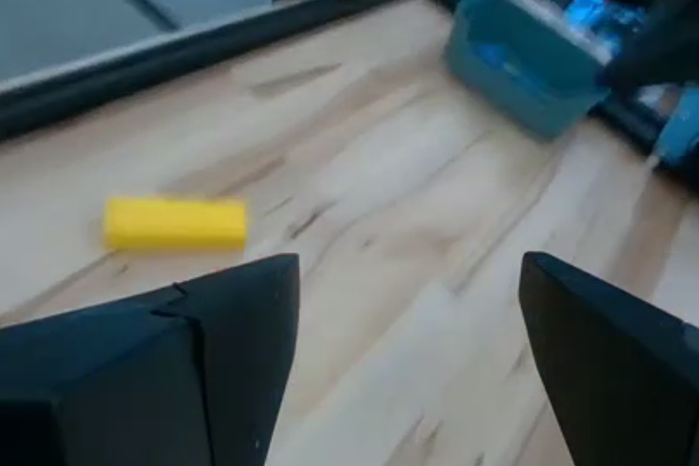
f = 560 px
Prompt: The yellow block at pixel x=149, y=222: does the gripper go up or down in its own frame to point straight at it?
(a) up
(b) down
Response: b

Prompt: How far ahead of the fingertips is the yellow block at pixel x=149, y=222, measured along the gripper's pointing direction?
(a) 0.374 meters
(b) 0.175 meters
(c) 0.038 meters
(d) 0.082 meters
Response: b

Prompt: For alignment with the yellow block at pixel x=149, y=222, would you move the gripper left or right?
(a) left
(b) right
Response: a

